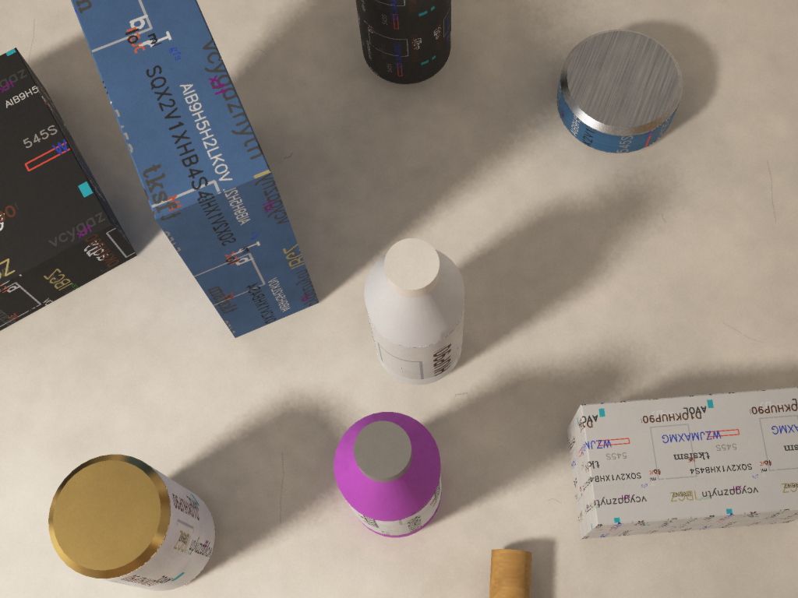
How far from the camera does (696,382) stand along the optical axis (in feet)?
2.239

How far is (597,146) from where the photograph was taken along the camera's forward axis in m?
0.732

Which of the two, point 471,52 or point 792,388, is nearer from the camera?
point 792,388

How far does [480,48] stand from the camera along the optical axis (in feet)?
2.534

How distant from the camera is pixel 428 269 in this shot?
1.823 feet

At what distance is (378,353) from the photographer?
26.55 inches

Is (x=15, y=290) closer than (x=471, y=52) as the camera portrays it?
Yes

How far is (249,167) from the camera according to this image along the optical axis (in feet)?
1.702

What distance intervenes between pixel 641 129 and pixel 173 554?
41.3 centimetres

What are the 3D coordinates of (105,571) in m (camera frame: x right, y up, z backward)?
(-0.154, -0.143, -0.540)

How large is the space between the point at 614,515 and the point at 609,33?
34.5 cm

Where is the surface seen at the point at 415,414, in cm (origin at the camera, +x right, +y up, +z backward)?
(1.1, -7.7, -68.4)

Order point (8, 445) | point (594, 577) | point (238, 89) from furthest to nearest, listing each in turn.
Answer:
point (238, 89), point (8, 445), point (594, 577)

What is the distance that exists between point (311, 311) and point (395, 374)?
0.077 metres

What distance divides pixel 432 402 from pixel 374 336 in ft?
0.243

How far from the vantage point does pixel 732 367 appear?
685 millimetres

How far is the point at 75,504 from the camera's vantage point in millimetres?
552

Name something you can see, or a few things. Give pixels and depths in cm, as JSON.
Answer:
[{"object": "bottle", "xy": [390, 473], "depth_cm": 52.7}]
